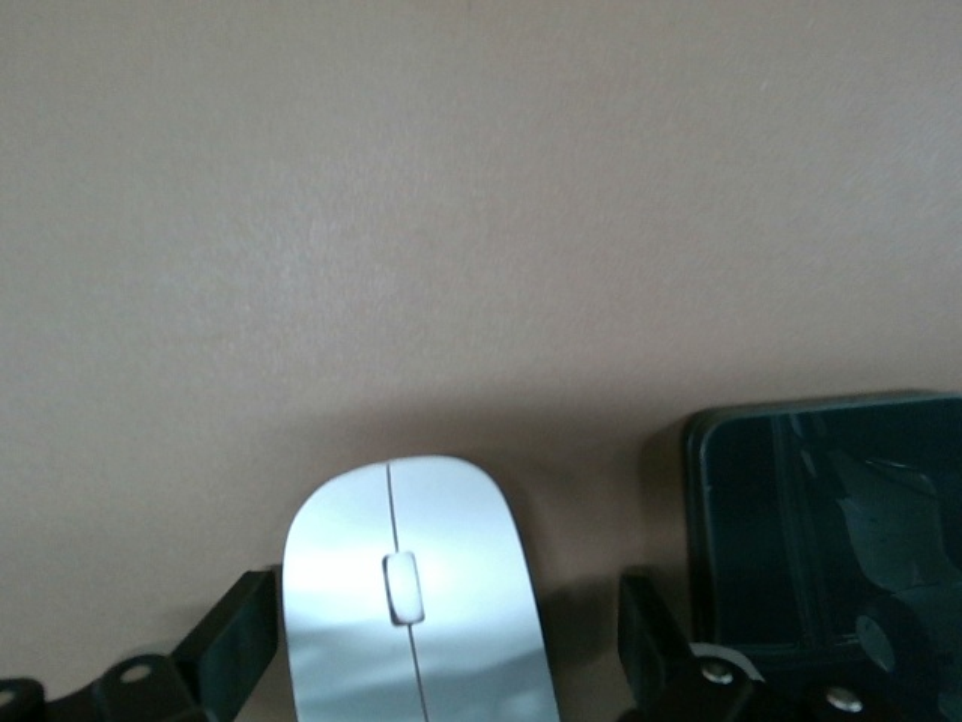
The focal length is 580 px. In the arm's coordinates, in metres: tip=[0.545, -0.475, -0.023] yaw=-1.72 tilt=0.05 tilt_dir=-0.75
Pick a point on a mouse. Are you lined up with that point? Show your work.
Mouse: pixel (412, 623)
Going straight down, the gripper lands at: (449, 587)
Offset right in the picture ≈ -0.006 m
Offset up in the picture ≈ 0.008 m (measured in the arm's xy plane; from this camera angle, the point appears below the landing spot)
Picture right, in the arm's axes = (cos(yaw), sin(yaw)) = (cos(-1.72), sin(-1.72)) = (-0.149, -0.989)
Picture up, in the arm's axes = (-sin(yaw), cos(yaw)) = (0.989, -0.149)
Move = offset right × picture right + offset up × picture up = -0.006 × (-0.149, -0.989) + 0.008 × (0.989, -0.149) = (0.009, 0.005) m
New position = tip + move = (0.545, -0.475) + (0.009, 0.005) = (0.554, -0.470) m
Distance to move = √(0.009² + 0.005²) = 0.010 m
Lined up (within 0.02 m)? 0.010 < 0.02, so yes
